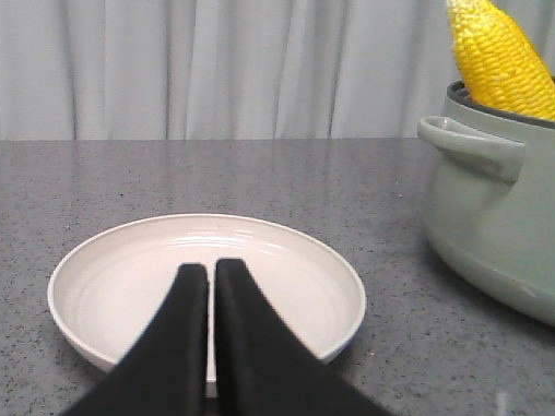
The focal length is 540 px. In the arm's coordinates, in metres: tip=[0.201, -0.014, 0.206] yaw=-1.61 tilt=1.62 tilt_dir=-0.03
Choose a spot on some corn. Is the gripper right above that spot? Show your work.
Corn: pixel (505, 74)
Where the gripper would land: below the image
Gap right in the image ≈ 0.199 m
Gap up in the image ≈ 0.254 m
Image right, in the arm's axes = (cos(yaw), sin(yaw)) = (cos(-1.61), sin(-1.61)) = (-0.039, -0.999)
Image up, in the arm's axes = (-sin(yaw), cos(yaw)) = (0.999, -0.039)
Move = gap right × image right + gap up × image up = 0.199 × (-0.039, -0.999) + 0.254 × (0.999, -0.039) = (0.246, -0.209) m
Goal = tip + move = (0.201, -0.014) + (0.246, -0.209) = (0.447, -0.223) m
Distance to move = √(0.246² + (-0.209)²) = 0.323 m
Lined up (within 0.02 m)? 0.323 ≥ 0.02, so no
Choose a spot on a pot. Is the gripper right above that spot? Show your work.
Pot: pixel (495, 213)
Where the gripper would land: below the image
Gap right in the image ≈ 0.186 m
Gap up in the image ≈ 0.207 m
Image right, in the arm's axes = (cos(yaw), sin(yaw)) = (cos(-1.61), sin(-1.61)) = (-0.039, -0.999)
Image up, in the arm's axes = (-sin(yaw), cos(yaw)) = (0.999, -0.039)
Move = gap right × image right + gap up × image up = 0.186 × (-0.039, -0.999) + 0.207 × (0.999, -0.039) = (0.200, -0.194) m
Goal = tip + move = (0.201, -0.014) + (0.200, -0.194) = (0.401, -0.208) m
Distance to move = √(0.200² + (-0.194)²) = 0.279 m
Lined up (within 0.02 m)? 0.279 ≥ 0.02, so no
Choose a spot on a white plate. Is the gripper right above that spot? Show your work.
White plate: pixel (108, 286)
Where the gripper would land: below the image
Gap right in the image ≈ -0.059 m
Gap up in the image ≈ 0.221 m
Image right, in the arm's axes = (cos(yaw), sin(yaw)) = (cos(-1.61), sin(-1.61)) = (-0.039, -0.999)
Image up, in the arm's axes = (-sin(yaw), cos(yaw)) = (0.999, -0.039)
Move = gap right × image right + gap up × image up = -0.059 × (-0.039, -0.999) + 0.221 × (0.999, -0.039) = (0.223, 0.050) m
Goal = tip + move = (0.201, -0.014) + (0.223, 0.050) = (0.424, 0.036) m
Distance to move = √(0.223² + 0.050²) = 0.229 m
Lined up (within 0.02 m)? 0.229 ≥ 0.02, so no
